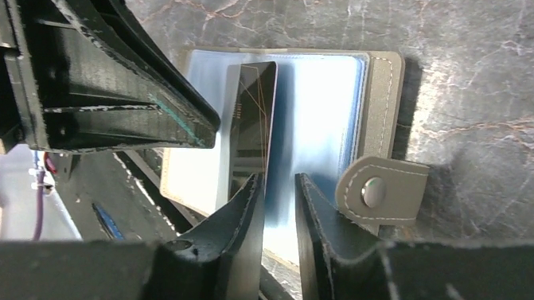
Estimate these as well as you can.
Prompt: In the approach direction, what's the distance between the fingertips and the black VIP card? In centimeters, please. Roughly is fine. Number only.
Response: 4

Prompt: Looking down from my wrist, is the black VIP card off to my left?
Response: Yes

